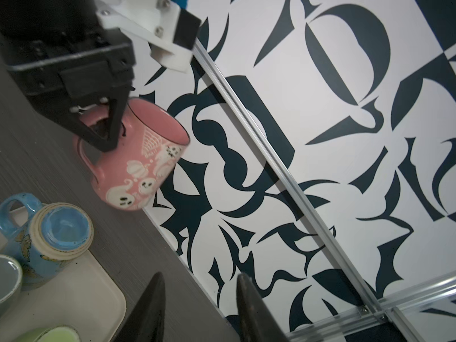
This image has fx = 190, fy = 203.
Is the separation between the mug near (x=137, y=165) and the tool tip below 200 mm? Return a boolean. True
